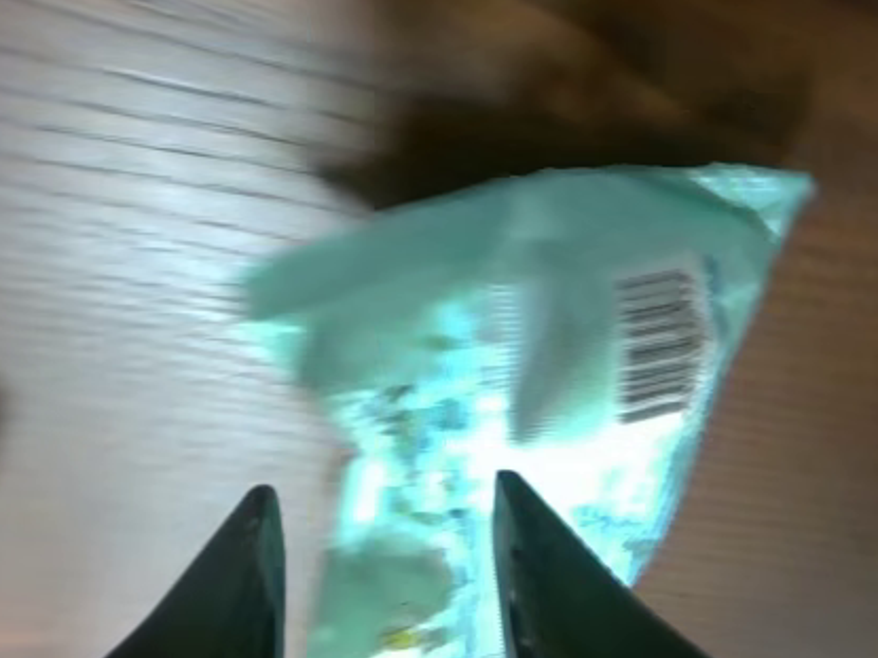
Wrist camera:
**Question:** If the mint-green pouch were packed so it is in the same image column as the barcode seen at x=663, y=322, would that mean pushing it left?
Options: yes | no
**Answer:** no

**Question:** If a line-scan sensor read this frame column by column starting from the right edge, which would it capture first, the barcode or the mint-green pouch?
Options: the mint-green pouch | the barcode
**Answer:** the barcode

